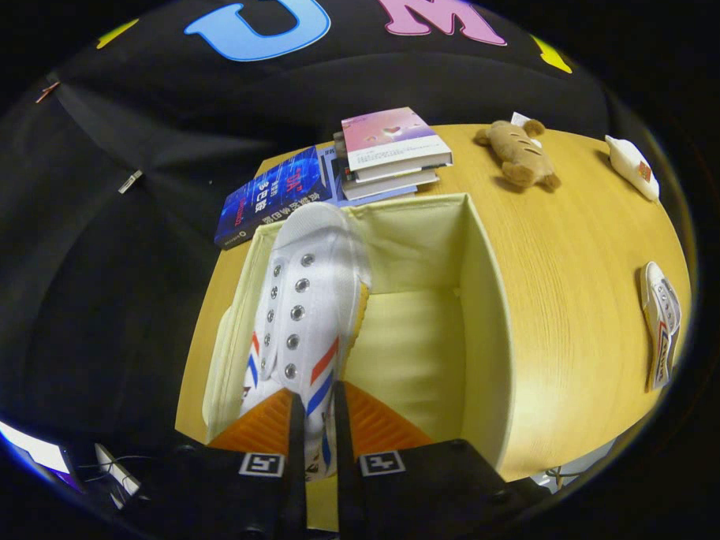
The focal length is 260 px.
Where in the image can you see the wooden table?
(568, 251)

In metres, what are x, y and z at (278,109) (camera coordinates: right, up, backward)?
(-0.197, 0.511, -0.551)

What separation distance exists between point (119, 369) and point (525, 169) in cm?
109.2

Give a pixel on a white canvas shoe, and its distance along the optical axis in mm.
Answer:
(304, 297), 137 mm

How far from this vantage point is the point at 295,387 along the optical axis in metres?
0.117

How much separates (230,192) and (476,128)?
2.739 ft

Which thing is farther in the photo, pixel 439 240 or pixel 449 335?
pixel 449 335

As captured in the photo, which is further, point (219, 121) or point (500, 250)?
point (219, 121)

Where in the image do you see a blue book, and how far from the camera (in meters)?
(271, 196), 0.454 meters

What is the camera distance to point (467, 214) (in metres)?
0.194

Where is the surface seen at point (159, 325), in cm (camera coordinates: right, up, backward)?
(-62.0, -19.3, -61.4)

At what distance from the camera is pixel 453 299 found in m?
0.311

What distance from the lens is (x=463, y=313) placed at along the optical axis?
0.295m

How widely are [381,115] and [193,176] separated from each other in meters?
0.664

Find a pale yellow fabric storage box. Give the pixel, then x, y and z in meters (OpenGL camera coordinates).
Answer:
(482, 307), at (0.100, -0.032, -0.192)

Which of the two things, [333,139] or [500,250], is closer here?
[500,250]

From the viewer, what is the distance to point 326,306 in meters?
0.133

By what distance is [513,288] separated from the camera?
0.991 ft

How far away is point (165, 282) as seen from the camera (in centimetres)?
66.7

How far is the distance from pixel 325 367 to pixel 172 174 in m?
0.925

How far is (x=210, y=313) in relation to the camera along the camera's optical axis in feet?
1.424

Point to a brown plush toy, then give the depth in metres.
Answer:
(519, 153), 0.355 metres
